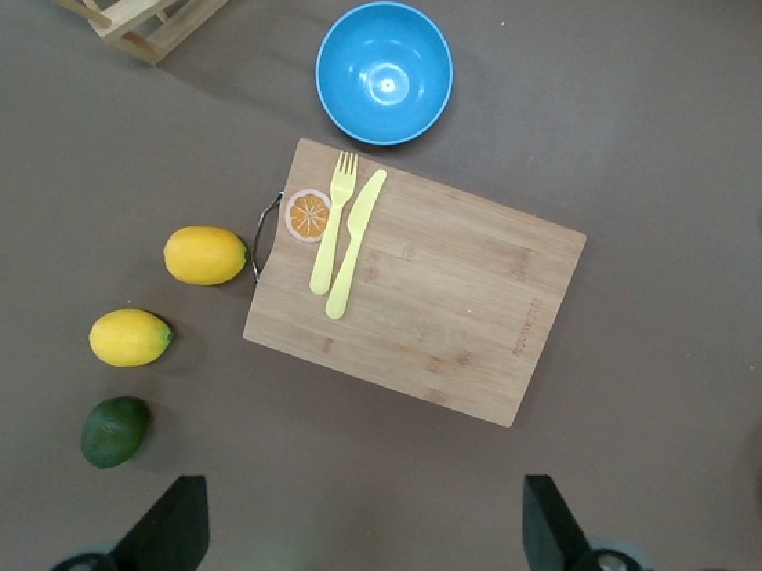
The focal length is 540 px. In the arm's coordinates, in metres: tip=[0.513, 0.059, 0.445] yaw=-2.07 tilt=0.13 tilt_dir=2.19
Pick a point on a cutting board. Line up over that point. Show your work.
Cutting board: pixel (417, 286)
Where the gripper would land: (414, 258)
Offset right in the image ≈ 0.003 m
Offset up in the image ≈ -0.031 m
Image right, in the arm's axes = (cos(yaw), sin(yaw)) = (cos(-2.07), sin(-2.07)) = (-0.479, -0.878)
Image up, in the arm's axes = (-sin(yaw), cos(yaw)) = (0.878, -0.479)
Move = offset right * image right + offset up * image up = 0.003 * (-0.479, -0.878) + (-0.031) * (0.878, -0.479) = (-0.029, 0.012) m
Goal = tip + move = (0.513, 0.059) + (-0.029, 0.012) = (0.484, 0.071) m
Distance to move = sqrt((-0.029)^2 + 0.012^2) = 0.031 m
Lined up already (within 0.02 m)? 0.031 >= 0.02, so no
